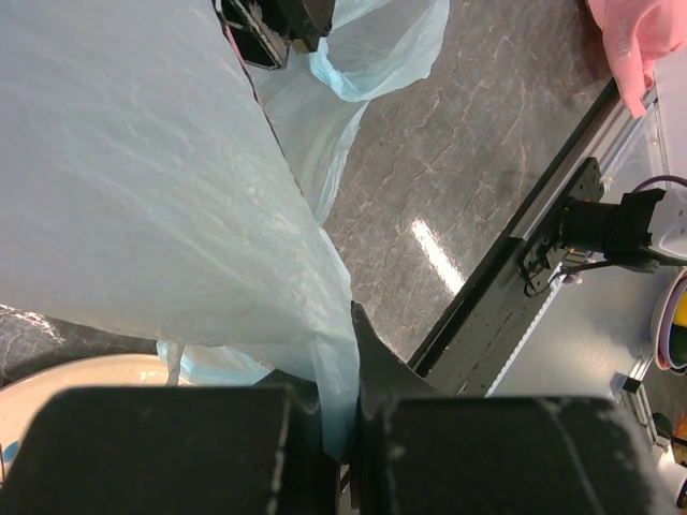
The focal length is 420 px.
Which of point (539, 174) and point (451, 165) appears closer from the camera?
point (451, 165)

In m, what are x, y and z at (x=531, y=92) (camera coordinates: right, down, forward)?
(0.207, -0.189, 0.475)

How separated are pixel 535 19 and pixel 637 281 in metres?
0.540

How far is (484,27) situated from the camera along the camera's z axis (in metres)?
0.410

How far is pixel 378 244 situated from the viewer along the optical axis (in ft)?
1.258

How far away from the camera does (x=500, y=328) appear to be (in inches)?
20.53

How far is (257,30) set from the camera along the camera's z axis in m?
0.164

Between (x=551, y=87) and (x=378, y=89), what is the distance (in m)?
0.317

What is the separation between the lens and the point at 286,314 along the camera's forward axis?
89 millimetres

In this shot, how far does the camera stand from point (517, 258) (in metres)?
0.516

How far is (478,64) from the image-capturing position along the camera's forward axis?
41.5 centimetres

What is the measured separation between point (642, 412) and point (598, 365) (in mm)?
231

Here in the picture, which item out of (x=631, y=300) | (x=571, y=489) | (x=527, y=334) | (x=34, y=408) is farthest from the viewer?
(x=631, y=300)

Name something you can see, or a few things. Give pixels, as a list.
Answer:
- plastic bag [141, 182]

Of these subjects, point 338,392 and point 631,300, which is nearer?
point 338,392

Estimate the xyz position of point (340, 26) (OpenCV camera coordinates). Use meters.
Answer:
(-0.006, -0.159, 0.286)

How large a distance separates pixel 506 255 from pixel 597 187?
0.199 meters

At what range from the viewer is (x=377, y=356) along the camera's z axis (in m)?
0.096
